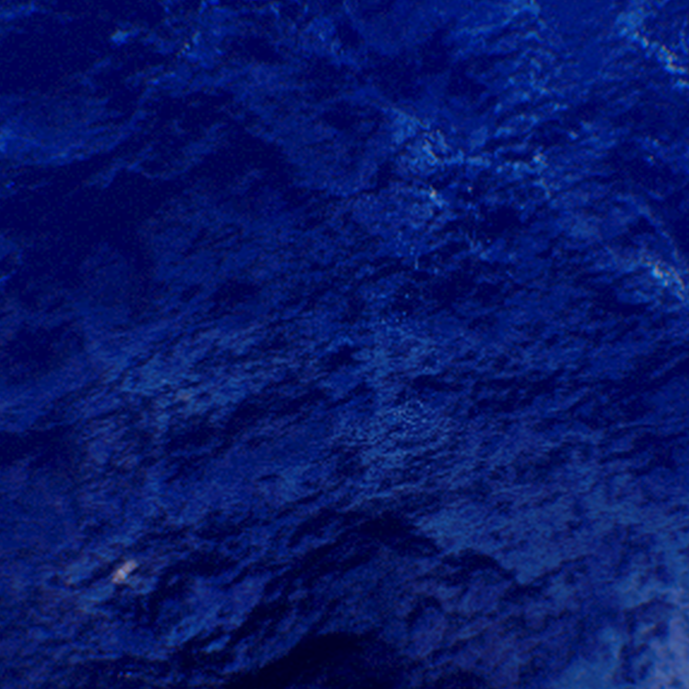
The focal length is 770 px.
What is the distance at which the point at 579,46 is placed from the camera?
499 centimetres

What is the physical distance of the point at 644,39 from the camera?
16.2 ft

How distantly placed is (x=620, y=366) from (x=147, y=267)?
277cm

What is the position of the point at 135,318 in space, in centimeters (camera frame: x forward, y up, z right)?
(435, 12, -115)

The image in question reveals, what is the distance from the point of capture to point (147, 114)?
440 cm

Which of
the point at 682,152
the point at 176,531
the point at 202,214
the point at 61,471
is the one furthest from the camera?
the point at 682,152

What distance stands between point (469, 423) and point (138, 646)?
205 cm

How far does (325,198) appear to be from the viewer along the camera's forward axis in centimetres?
446

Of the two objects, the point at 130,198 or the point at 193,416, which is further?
the point at 130,198

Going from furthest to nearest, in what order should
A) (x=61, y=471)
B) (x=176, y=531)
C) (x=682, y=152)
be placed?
1. (x=682, y=152)
2. (x=61, y=471)
3. (x=176, y=531)

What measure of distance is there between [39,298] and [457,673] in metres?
3.05

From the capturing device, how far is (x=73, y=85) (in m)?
4.35

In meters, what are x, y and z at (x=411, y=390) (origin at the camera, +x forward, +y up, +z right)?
(4.19, -0.27, 0.37)

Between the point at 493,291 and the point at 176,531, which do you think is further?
the point at 493,291

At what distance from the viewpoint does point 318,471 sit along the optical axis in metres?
3.93

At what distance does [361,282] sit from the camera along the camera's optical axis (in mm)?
4401

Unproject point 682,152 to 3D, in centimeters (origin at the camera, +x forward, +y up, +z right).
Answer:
(495, 117, 214)

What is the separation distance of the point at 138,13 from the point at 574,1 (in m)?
2.65

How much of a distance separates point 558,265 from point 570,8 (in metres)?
1.66

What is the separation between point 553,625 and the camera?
12.4 ft

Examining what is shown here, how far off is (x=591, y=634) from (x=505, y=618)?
1.50 feet

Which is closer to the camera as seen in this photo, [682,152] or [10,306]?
[10,306]

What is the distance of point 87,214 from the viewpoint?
444 centimetres
